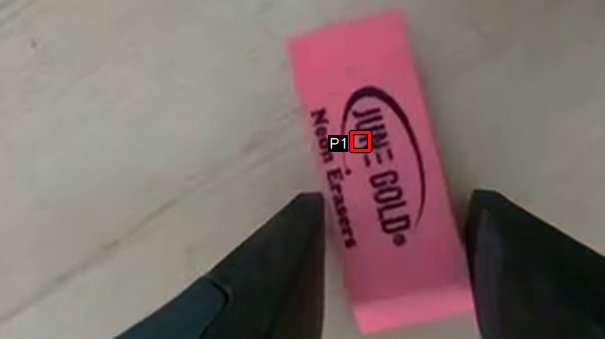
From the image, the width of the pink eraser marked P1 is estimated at 0.7 inches.
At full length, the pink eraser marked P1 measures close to 2.0 inches.
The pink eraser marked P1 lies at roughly 4.2 inches from the camera.
